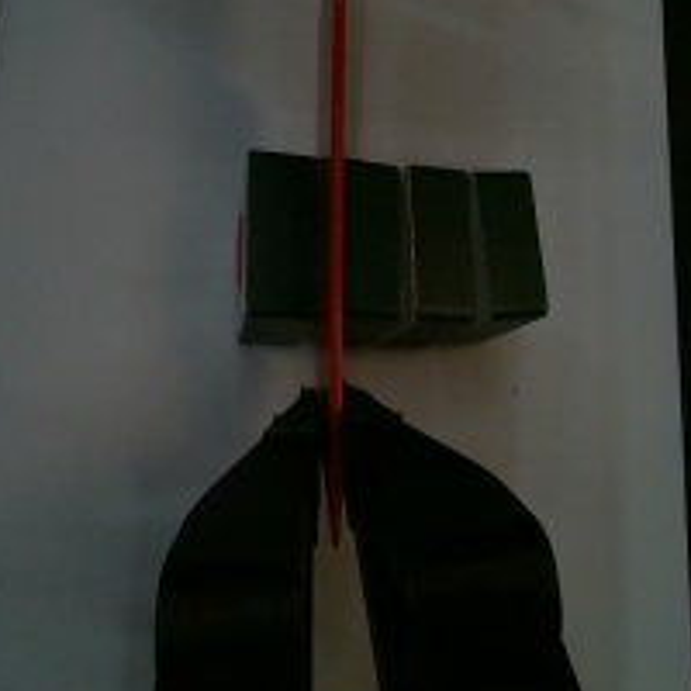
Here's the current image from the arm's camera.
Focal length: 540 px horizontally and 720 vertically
* **the sushi roll located at (392,250) depth value:** 14.9 cm.
* **the spot at (606,495) distance from viewpoint:** 19.3 cm.
* **far object the spot at (644,568) vs the spot at (139,267):** The spot at (644,568).
* **the spot at (437,88) observed depth:** 20.2 cm.
* **the spot at (385,336) distance from lens:** 16.5 cm.
* **camera-to-spot at (316,236) distance:** 14.7 cm.
* **the spot at (15,509) depth estimate:** 14.6 cm.
* **the sushi roll located at (392,250) to the spot at (606,495) straight line:** 10.8 cm.
